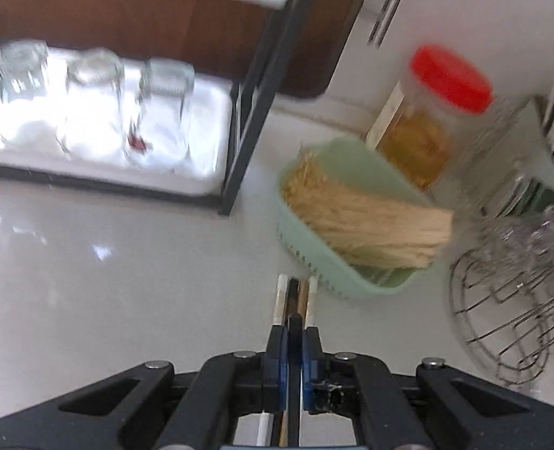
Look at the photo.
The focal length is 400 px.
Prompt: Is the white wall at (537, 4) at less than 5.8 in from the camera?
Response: No

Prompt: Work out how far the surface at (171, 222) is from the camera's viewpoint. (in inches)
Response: 13.4 in

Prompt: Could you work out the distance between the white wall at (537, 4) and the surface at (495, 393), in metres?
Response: 0.451 m

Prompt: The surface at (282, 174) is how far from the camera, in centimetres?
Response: 32.3 cm

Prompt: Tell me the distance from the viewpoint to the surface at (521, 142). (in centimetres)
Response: 40.5 cm

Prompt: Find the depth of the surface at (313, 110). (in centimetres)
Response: 48.1 cm

